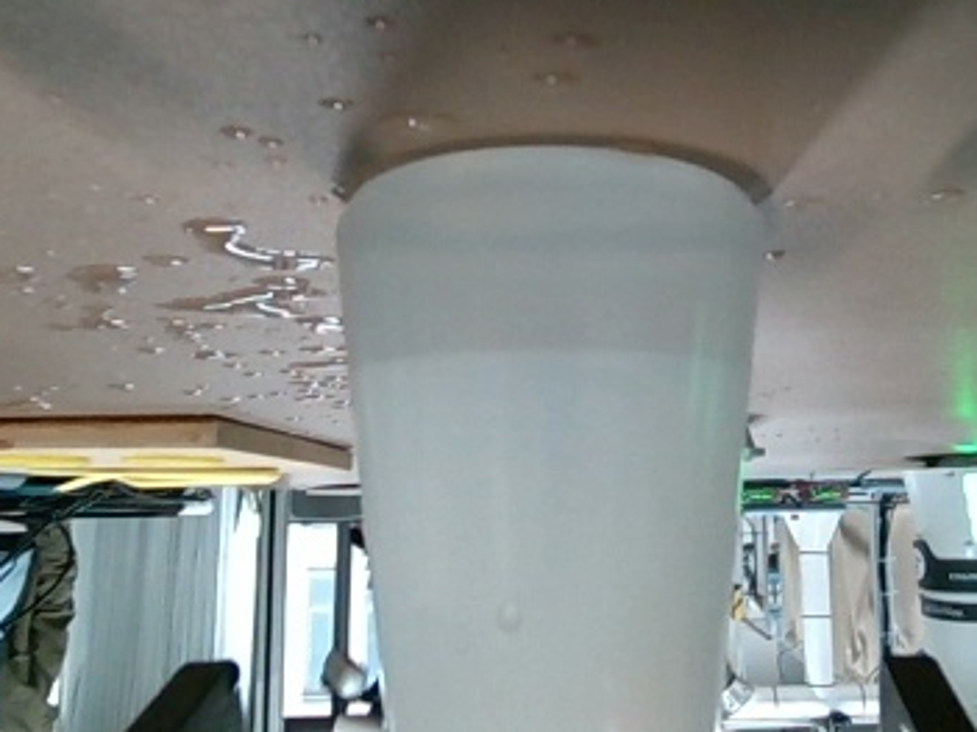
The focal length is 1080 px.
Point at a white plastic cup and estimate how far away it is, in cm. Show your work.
Location: (552, 527)
Edges: (368, 541), (733, 541)
Apparent size = 733 - 368 = 365 px
Real size ≈ 5.5 cm
Distance from the camera = focal length × real size / apparent size = 1080 × 5.5 / 365 = 16.3 cm
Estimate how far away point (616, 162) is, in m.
0.156
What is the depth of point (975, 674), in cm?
118.6
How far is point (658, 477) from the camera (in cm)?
15.4
